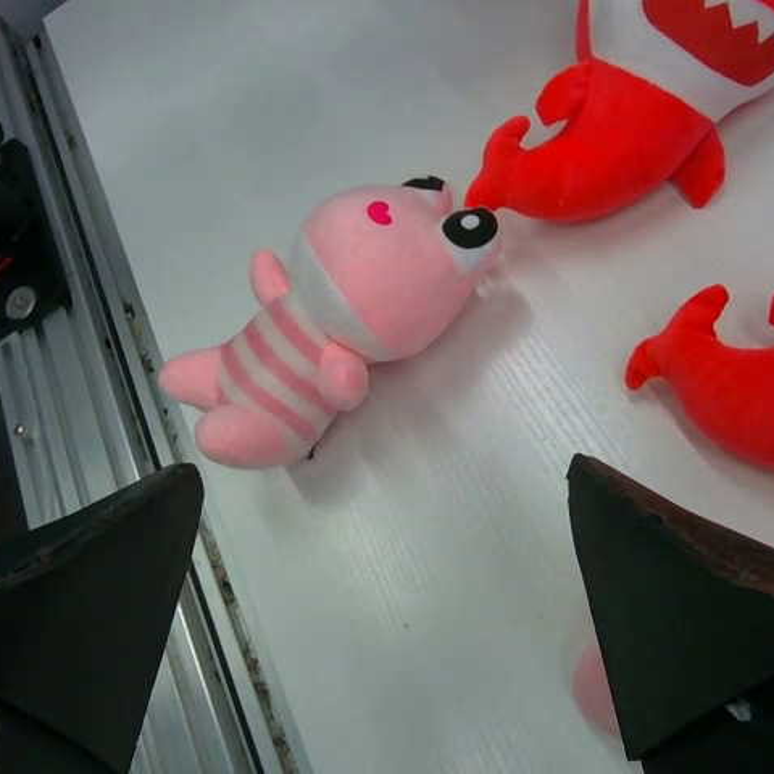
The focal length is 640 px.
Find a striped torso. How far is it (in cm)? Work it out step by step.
Position in the image: (270, 362)
Endpoints: (242, 332), (329, 423)
Apparent size = √((329 - 242)² + (423 - 332)²) = 126 px
Real size ≈ 7.2 cm
Depth = focal length · real size / apparent size = 640 · 7.2 / 126 = 36.6 cm
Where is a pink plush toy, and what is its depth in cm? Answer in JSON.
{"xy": [386, 265], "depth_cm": 31.1}
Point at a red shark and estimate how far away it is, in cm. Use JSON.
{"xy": [665, 68], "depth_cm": 31.6}
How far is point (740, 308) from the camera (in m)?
0.34
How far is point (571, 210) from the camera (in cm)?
34.9
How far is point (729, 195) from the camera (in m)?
0.36
